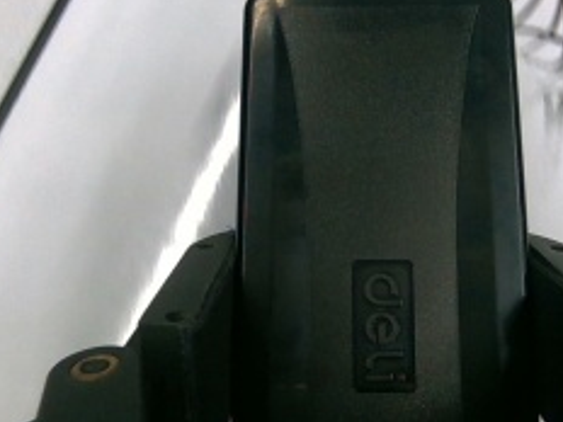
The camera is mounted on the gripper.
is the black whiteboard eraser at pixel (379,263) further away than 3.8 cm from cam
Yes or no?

yes

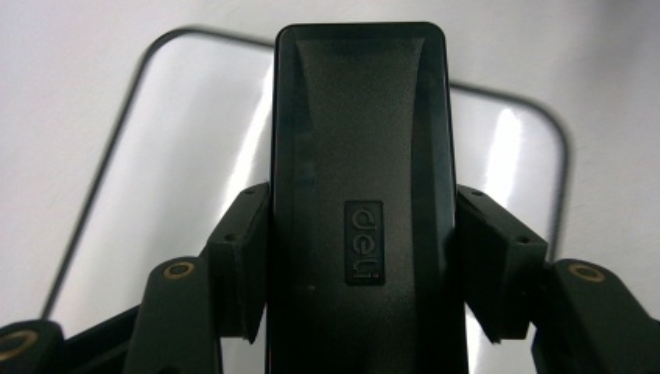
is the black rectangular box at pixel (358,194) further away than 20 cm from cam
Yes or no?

no

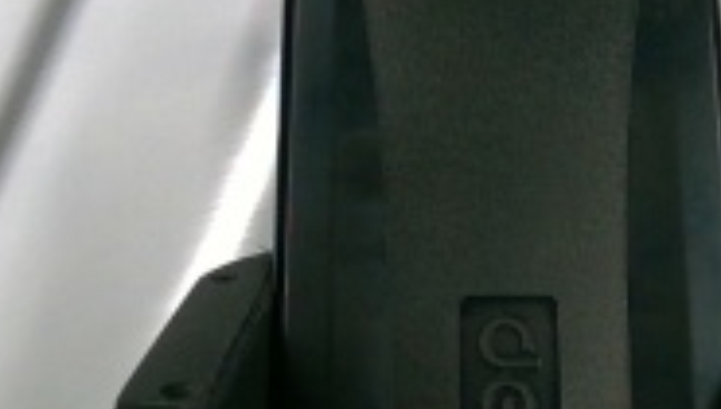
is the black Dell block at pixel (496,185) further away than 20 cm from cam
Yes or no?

no

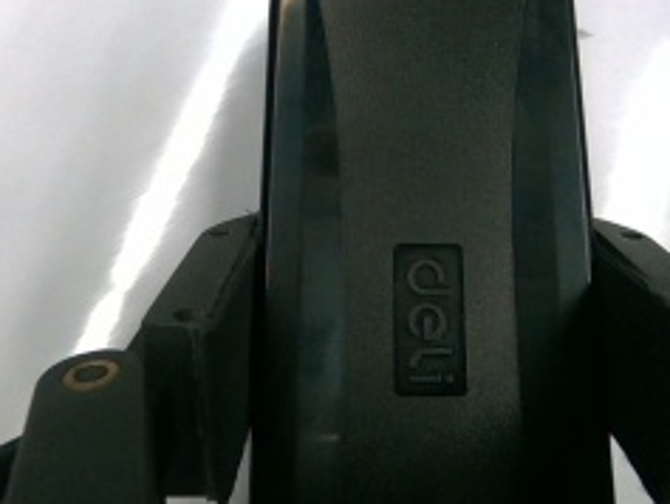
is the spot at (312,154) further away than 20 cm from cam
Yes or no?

no

